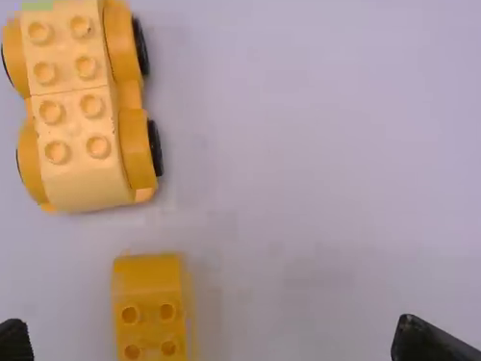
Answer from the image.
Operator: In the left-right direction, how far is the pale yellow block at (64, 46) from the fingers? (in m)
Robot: 0.059 to the left
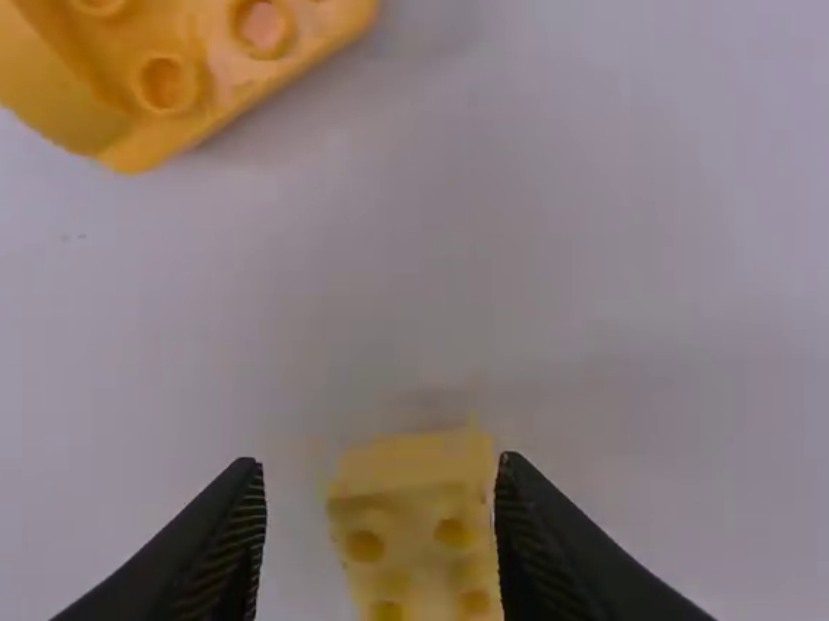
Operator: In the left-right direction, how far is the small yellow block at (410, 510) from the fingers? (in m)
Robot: 0.006 to the right
